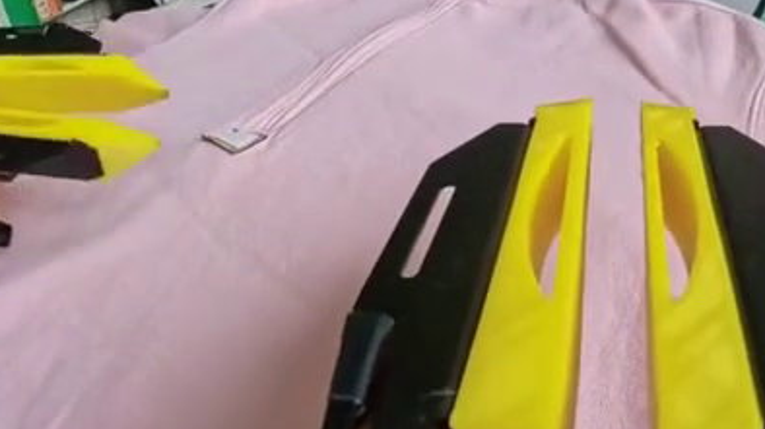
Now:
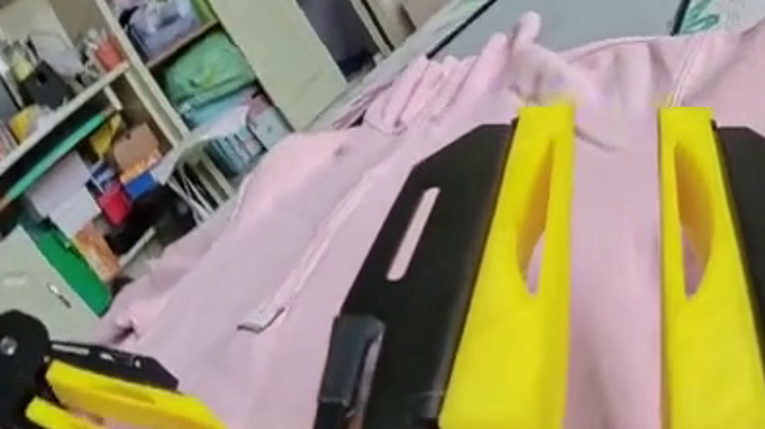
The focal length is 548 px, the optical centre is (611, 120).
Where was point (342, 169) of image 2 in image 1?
[357, 9]
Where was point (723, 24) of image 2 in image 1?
out of view
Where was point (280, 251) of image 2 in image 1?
[268, 70]
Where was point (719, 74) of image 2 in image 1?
out of view
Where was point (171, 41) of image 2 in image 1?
out of view
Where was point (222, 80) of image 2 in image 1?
out of view
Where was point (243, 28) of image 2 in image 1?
out of view
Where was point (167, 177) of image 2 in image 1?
out of view
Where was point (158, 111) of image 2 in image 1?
out of view
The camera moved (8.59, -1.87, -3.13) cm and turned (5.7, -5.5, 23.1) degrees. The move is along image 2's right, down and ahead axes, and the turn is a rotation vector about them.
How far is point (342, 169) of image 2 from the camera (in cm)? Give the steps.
In image 1: (357, 9)
Lens distortion: too large to triangulate
Depth: about 61.5 cm
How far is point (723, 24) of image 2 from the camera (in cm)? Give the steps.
In image 1: out of view, so can't triangulate
Depth: about 51.7 cm
